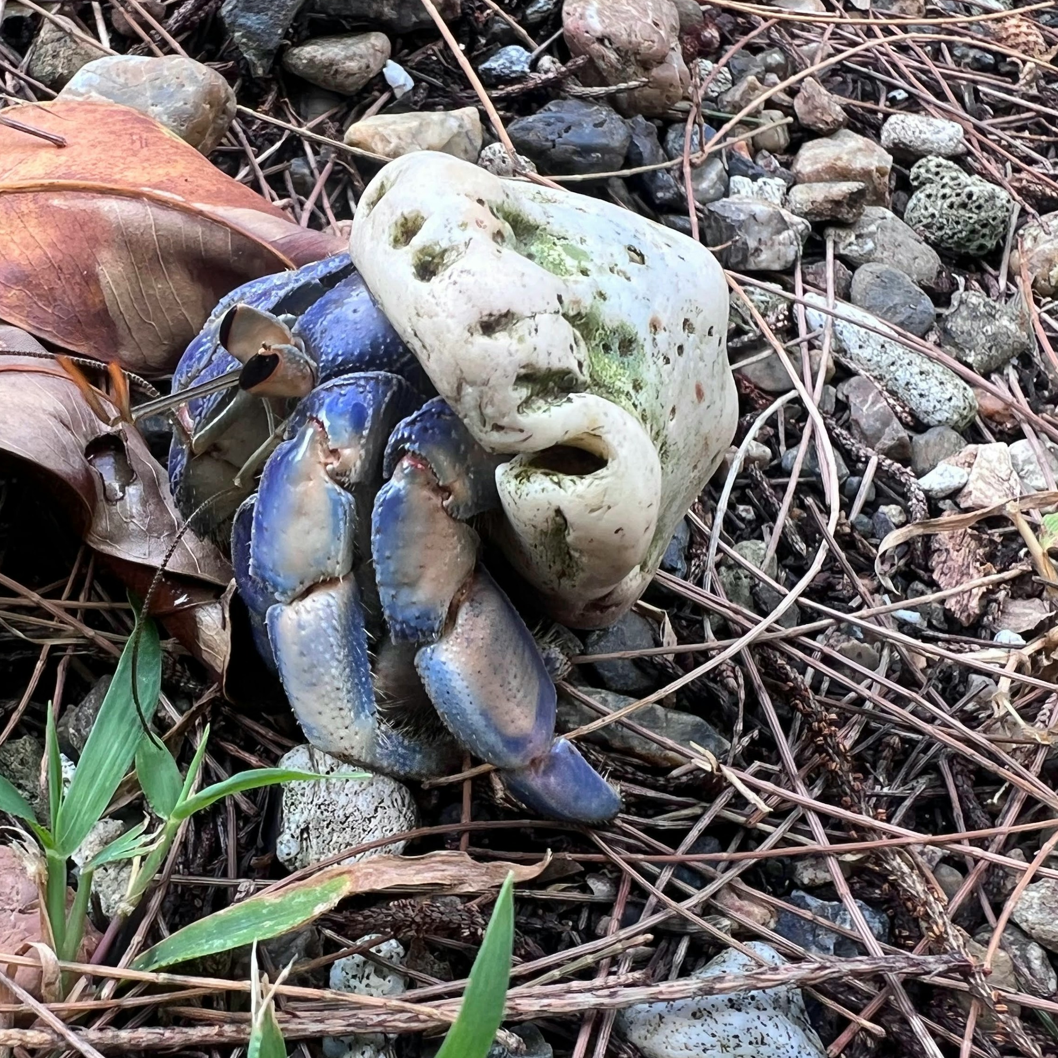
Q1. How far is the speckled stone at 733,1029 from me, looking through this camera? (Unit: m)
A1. Roughly 0.178 m from the viewpoint.

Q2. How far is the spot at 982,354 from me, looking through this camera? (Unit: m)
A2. Roughly 0.270 m from the viewpoint.

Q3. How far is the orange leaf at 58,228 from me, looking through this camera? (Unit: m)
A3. Roughly 0.215 m from the viewpoint.

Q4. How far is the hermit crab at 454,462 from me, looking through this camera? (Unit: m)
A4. Roughly 0.182 m from the viewpoint.

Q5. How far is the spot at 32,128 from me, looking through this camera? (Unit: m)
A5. Roughly 0.224 m from the viewpoint.

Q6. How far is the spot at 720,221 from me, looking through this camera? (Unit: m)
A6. Roughly 0.278 m from the viewpoint.

